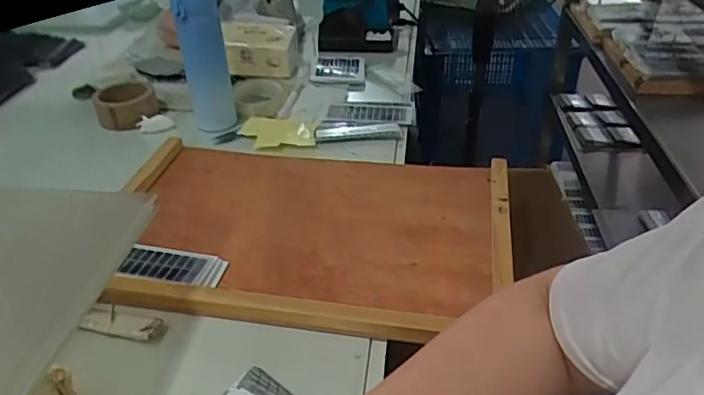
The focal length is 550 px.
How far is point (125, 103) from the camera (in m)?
0.862
